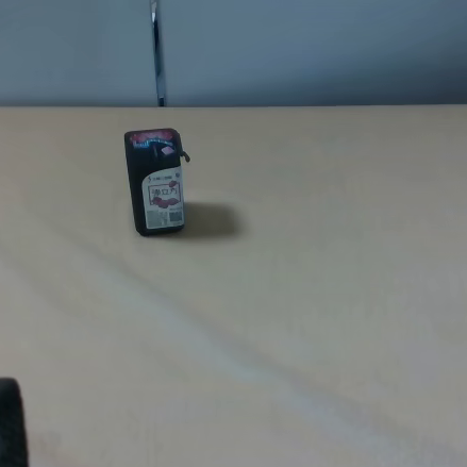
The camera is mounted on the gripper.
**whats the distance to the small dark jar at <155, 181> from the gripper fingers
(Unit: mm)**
400 millimetres

